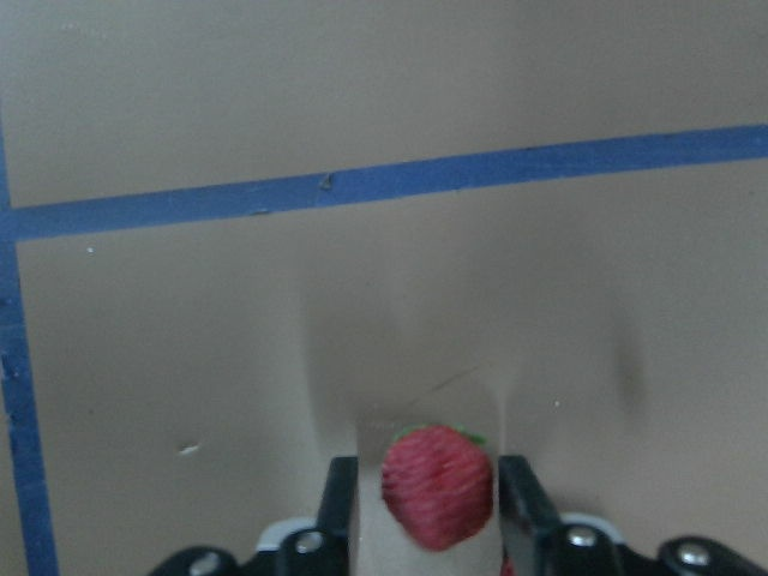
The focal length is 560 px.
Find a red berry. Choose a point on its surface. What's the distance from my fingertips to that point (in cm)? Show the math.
Where the fingertips would meet: pixel (428, 490), depth ≈ 16.0 cm
Red berry: pixel (436, 473), depth ≈ 14.5 cm
Ahead = object depth - fingertip depth = 14.5 - 16.0 = -1.5 cm
Right of the fingertips ≈ 0.1 cm
Down from the fingertips ≈ -1.0 cm
Distance = √(ahead² + right² + down²) = √((-1.5)² + 0.1² + (-1.0)²) = 1.8 cm
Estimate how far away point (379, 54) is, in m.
0.163
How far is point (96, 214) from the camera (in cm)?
16.6
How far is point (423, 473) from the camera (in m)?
0.145
